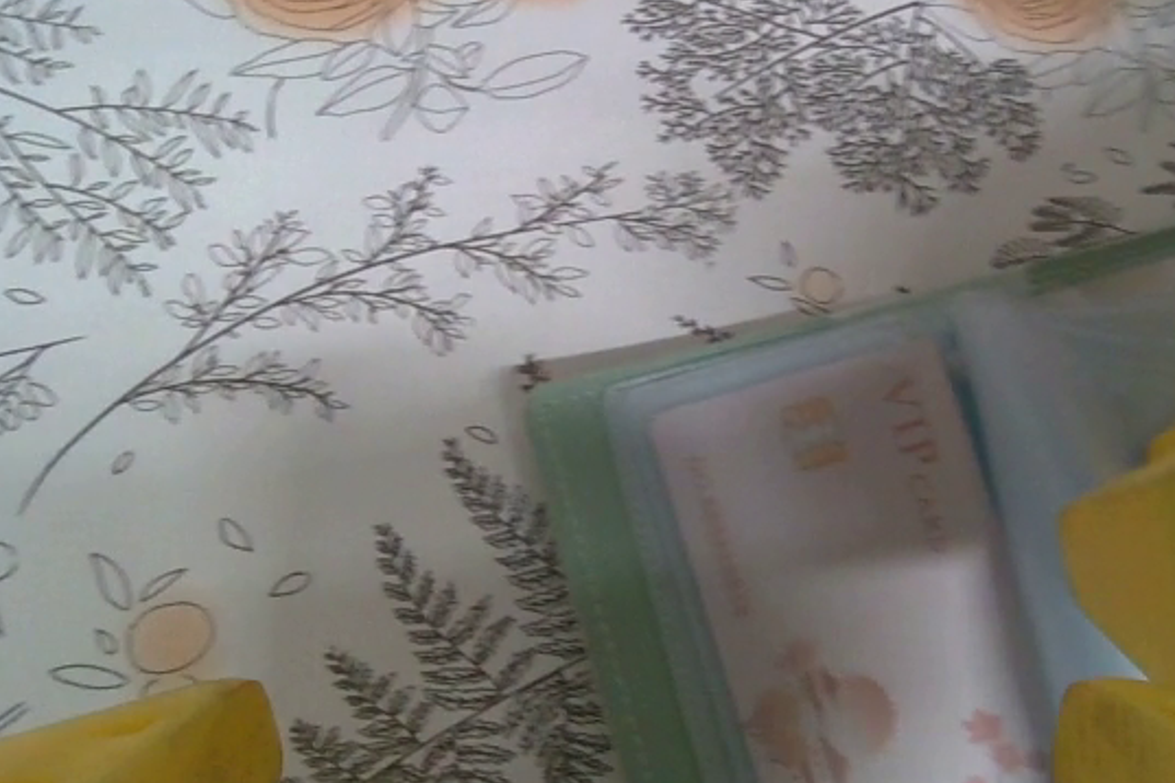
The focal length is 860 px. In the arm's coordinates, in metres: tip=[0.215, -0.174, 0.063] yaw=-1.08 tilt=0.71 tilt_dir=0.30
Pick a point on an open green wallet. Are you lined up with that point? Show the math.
Open green wallet: pixel (565, 532)
Going straight down, the gripper lands at: (655, 683)
Error right in the image ≈ -0.014 m
Error up in the image ≈ 0.023 m
Image right, in the arm's axes = (cos(yaw), sin(yaw)) = (cos(-1.08), sin(-1.08)) = (0.471, -0.882)
Image up, in the arm's axes = (-sin(yaw), cos(yaw)) = (0.882, 0.471)
Move = error right × image right + error up × image up = -0.014 × (0.471, -0.882) + 0.023 × (0.882, 0.471) = (0.014, 0.023) m
Target = tip + move = (0.215, -0.174) + (0.014, 0.023) = (0.229, -0.151) m
Distance to move = √(0.014² + 0.023²) = 0.027 m
Lined up (within 0.02 m)? 0.027 ≥ 0.02, so no
